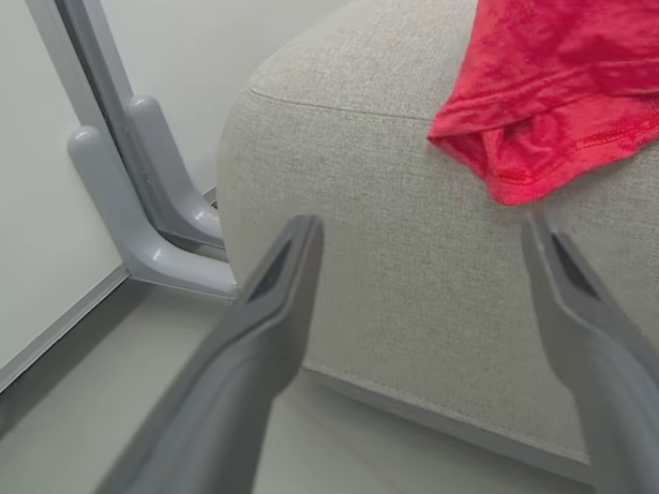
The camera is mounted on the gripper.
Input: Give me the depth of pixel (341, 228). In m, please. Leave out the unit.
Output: 0.324
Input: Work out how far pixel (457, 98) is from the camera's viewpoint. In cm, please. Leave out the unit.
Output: 24.8
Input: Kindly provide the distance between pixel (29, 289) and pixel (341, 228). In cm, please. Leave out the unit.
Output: 38.9
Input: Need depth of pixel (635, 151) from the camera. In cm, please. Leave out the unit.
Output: 21.5
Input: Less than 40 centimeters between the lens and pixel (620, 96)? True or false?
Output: True.
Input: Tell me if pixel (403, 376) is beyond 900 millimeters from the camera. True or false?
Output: False.
